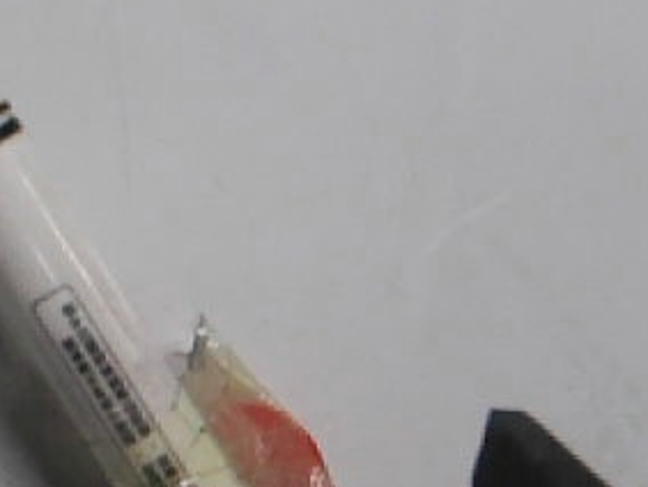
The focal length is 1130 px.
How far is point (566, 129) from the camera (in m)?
0.20
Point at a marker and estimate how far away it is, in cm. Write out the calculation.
Location: (63, 311)
Opposite edges: (102, 465), (196, 406)
Size in pixels = √((196 - 102)² + (465 - 406)²) = 111 px
Actual size ≈ 1.5 cm
Distance = focal length × actual size / size in pixels = 1130 × 1.5 / 111 = 15.3 cm
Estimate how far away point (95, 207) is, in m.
0.17
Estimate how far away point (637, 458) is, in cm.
20.5
